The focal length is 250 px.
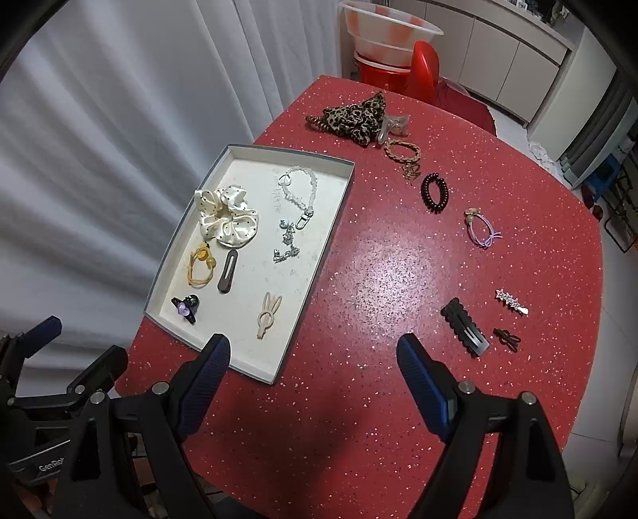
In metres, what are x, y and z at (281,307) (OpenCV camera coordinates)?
(-0.037, 0.042, 0.291)

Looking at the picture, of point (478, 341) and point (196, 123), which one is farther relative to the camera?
point (196, 123)

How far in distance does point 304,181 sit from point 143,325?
33.1 centimetres

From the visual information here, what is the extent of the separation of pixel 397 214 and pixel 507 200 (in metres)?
0.21

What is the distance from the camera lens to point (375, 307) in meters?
0.28

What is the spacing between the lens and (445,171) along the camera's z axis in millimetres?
322

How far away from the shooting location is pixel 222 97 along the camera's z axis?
438 millimetres

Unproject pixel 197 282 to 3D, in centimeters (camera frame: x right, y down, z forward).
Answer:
(-15.6, 1.5, 30.8)

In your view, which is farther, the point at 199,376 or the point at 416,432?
the point at 416,432

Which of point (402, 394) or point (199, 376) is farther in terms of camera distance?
point (402, 394)

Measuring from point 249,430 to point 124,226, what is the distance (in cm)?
49.7

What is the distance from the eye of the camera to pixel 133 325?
1.785ft

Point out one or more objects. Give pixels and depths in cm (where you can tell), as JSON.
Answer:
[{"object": "shiny star clip", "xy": [511, 302], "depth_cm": 24.9}, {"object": "brown braided band", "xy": [403, 152]}, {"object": "tiny black bow clip", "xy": [507, 339], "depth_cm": 24.1}, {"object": "black wavy clip", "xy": [465, 325], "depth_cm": 25.3}]

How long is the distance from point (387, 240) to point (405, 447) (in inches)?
10.43

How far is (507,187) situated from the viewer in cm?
30.4

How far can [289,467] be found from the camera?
234 millimetres

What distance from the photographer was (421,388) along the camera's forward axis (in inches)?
3.31

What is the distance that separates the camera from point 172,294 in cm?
31.4
